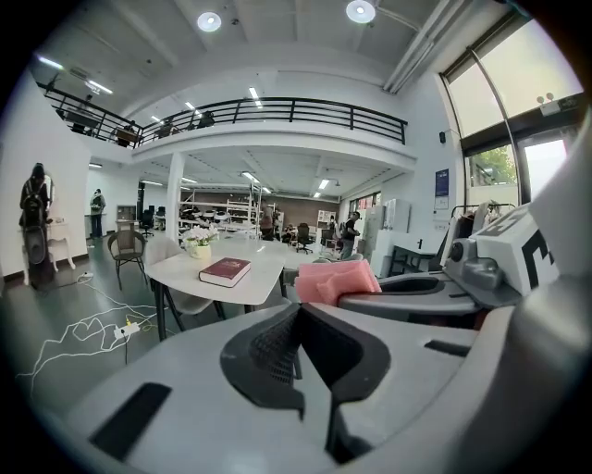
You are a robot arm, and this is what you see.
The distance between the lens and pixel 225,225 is 2.71m.
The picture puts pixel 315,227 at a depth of 5.34m.
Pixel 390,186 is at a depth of 3.17m.
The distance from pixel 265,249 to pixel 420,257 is 2.27m.
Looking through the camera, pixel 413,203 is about 2.34m away.
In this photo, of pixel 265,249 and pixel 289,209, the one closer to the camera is pixel 265,249.
